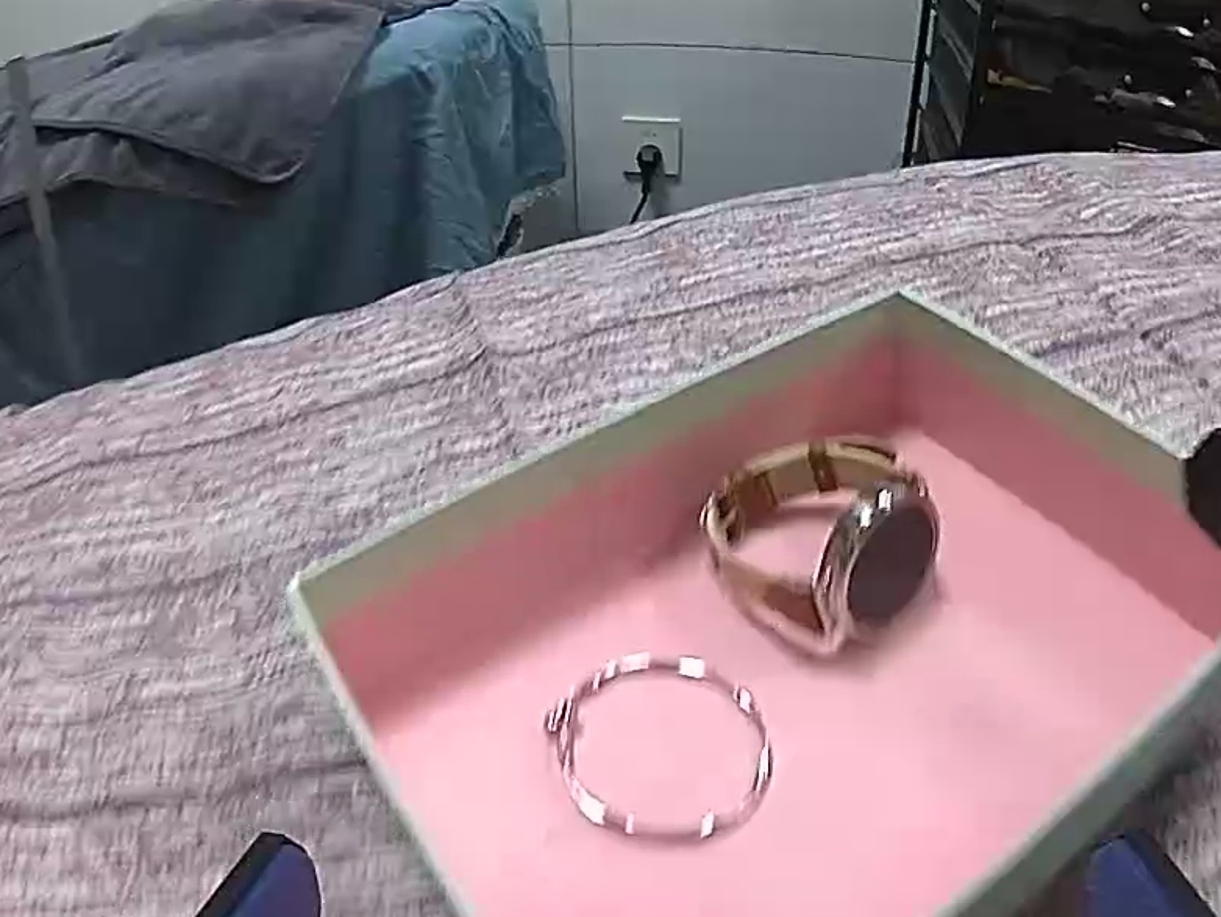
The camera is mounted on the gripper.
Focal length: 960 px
Would a finger opening of 10 centimetres be wide enough for the rose-gold watch seen at (x=876, y=558)?
A. Yes B. No
A
Should the rose-gold watch seen at (x=876, y=558) go left or right if it is to be horizontally centred in this photo?
A. right B. left
B
For horizontal centring in the photo, must the shallow box seen at (x=973, y=749) travel left or right?
A. left B. right
A
